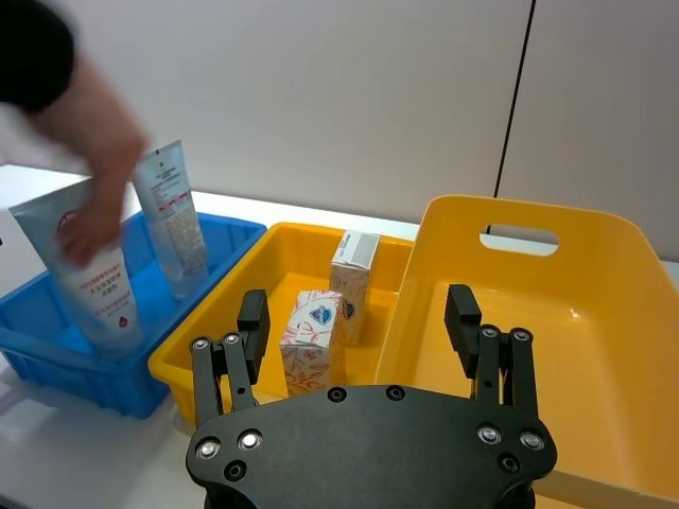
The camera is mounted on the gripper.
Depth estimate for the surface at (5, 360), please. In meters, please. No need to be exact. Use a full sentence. The distance from the camera to the surface at (5, 360) is 0.38 m.
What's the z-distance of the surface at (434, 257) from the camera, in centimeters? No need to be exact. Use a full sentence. The camera sees the surface at (434, 257) at a depth of 41 cm.
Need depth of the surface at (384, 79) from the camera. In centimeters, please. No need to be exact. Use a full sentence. Relative to the camera, the surface at (384, 79) sits at a depth of 47 cm.
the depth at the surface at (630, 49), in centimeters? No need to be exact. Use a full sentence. The estimated depth of the surface at (630, 49) from the camera is 38 cm.
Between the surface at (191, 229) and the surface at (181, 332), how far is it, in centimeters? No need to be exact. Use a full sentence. The actual distance between the surface at (181, 332) and the surface at (191, 229) is close to 15 cm.
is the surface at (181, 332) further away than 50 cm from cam no
